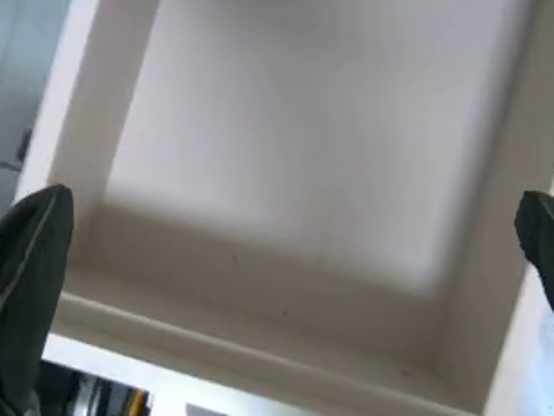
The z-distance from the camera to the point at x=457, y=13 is 0.48 meters.
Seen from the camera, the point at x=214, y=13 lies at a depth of 0.48 meters.
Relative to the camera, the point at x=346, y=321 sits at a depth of 0.50 meters.
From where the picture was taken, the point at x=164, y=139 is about 0.49 meters away.
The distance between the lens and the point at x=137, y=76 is 0.48 meters.
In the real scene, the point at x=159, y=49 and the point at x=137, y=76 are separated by 0.03 meters, point to point.
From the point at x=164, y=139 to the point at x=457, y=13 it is 0.26 meters.
